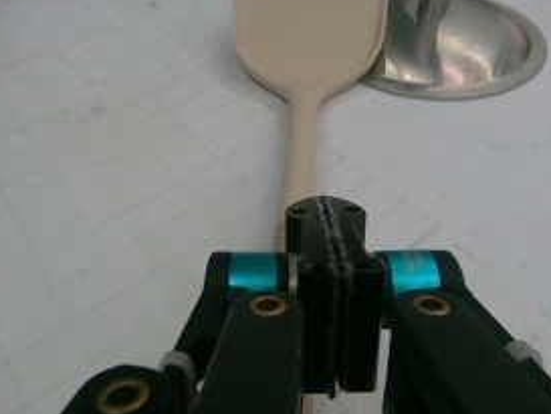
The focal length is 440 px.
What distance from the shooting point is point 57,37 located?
324 mm

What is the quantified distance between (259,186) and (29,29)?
0.253 metres

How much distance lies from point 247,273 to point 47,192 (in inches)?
6.80

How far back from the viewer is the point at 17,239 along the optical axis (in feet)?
0.635

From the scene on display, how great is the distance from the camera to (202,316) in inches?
2.85

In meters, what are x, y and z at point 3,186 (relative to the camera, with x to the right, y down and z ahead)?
(-0.135, -0.010, 0.217)

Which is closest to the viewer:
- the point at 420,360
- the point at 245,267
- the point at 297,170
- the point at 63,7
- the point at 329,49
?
the point at 420,360

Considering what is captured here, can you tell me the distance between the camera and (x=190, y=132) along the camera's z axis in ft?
0.783

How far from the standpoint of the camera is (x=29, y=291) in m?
0.174

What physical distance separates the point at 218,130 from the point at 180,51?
0.309 feet

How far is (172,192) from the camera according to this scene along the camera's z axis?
0.208 meters

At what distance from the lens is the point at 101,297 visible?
6.71 inches

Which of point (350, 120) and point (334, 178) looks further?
point (350, 120)

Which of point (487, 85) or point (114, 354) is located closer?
point (114, 354)

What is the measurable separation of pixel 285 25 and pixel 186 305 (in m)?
0.183

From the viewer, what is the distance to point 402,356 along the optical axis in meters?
0.063

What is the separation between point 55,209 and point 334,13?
193 mm

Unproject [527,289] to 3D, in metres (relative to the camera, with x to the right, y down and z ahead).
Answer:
(0.096, 0.031, 0.164)

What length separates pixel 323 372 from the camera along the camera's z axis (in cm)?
7.3

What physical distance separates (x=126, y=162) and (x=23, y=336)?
0.317ft

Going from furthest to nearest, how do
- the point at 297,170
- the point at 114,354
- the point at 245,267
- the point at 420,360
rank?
the point at 297,170 → the point at 114,354 → the point at 245,267 → the point at 420,360

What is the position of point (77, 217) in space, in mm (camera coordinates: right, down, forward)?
(-90, 5, 200)

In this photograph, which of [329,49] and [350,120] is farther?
[329,49]
